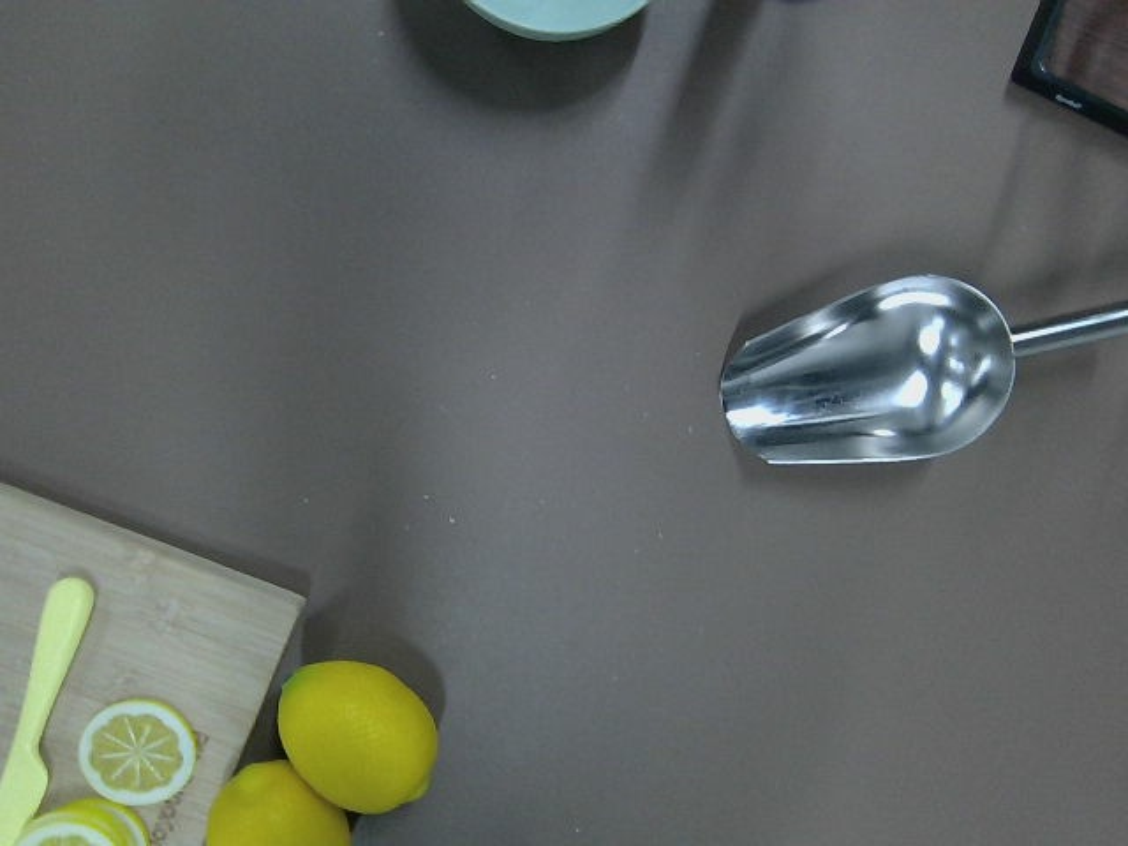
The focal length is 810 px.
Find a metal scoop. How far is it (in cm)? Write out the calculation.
Position in the image: (899, 371)
Endpoints: (906, 279), (949, 452)
Apparent size = sqrt((949 - 906)**2 + (452 - 279)**2) = 178 px
True size ~ 9.5 cm
Depth = focal length * true size / apparent size = 810 * 9.5 / 178 = 43.2 cm
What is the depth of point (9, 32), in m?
0.41
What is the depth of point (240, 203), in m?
0.42
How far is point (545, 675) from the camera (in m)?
0.47
